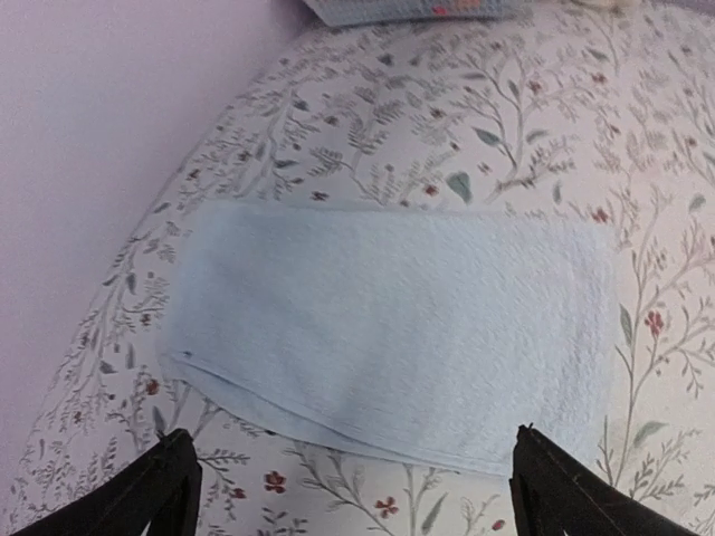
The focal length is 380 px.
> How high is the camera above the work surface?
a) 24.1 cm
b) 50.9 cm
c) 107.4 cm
a
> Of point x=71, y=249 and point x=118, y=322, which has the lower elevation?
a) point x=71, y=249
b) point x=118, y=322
b
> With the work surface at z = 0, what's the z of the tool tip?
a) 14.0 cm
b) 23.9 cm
a
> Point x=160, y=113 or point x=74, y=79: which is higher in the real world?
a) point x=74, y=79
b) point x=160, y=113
a
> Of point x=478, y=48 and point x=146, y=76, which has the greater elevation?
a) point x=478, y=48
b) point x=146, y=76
b
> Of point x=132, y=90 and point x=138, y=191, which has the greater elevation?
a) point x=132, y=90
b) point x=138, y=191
a
